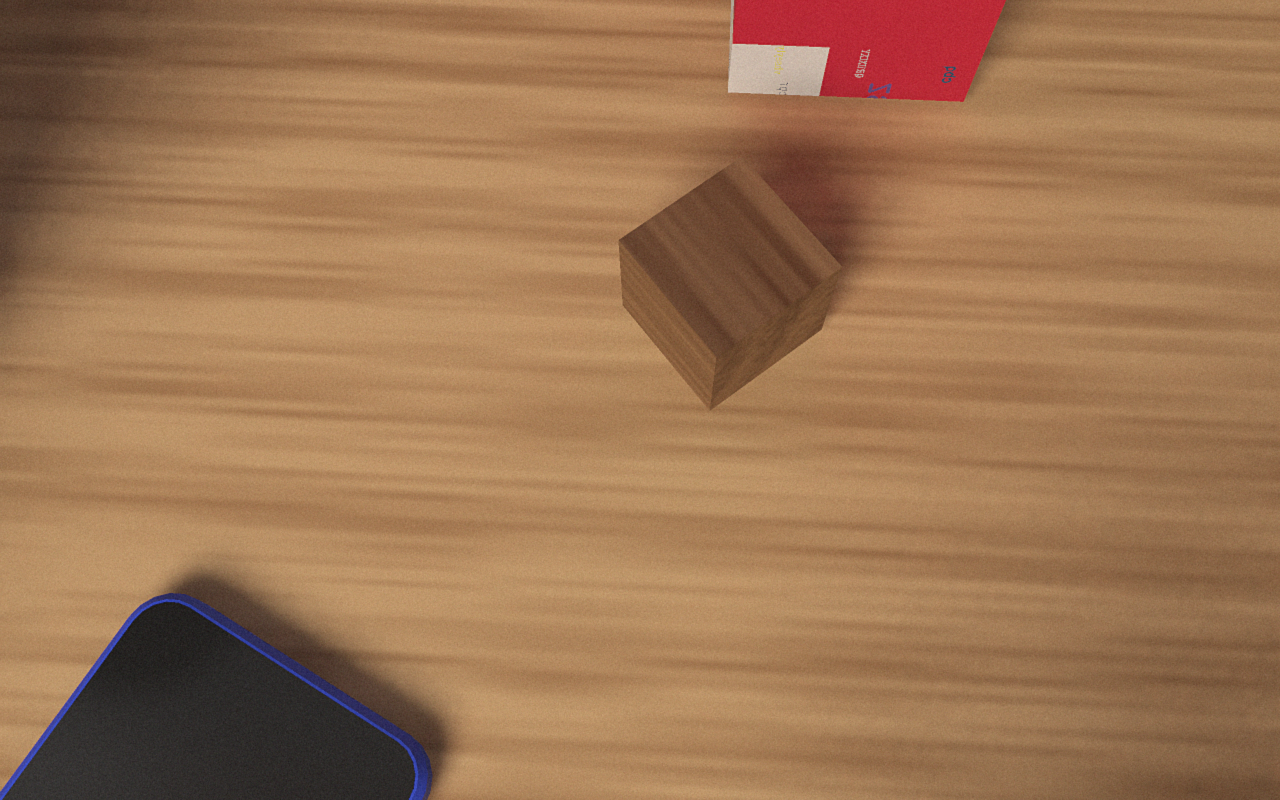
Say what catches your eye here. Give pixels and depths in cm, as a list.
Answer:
- cube (726, 281): 23.5 cm

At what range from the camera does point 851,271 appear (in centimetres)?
27.0

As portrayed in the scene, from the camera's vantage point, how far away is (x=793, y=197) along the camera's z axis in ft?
0.906

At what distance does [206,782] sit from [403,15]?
180 millimetres

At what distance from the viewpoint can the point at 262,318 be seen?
268 mm

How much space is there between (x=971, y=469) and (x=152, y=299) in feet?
0.599

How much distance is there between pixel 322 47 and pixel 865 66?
129 millimetres

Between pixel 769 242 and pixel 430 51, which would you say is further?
pixel 430 51

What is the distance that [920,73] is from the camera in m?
0.274

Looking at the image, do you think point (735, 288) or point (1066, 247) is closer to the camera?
point (735, 288)

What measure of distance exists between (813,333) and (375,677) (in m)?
0.116

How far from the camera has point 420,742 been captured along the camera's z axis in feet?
0.776

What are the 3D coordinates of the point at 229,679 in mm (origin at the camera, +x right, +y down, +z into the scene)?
(-79, 54, 233)

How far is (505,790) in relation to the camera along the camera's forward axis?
23.3cm

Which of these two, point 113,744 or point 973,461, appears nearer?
point 113,744

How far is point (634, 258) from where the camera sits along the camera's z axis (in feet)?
0.777

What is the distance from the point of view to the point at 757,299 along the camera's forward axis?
234mm

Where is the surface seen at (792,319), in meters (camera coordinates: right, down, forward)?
(0.031, -0.016, 0.243)
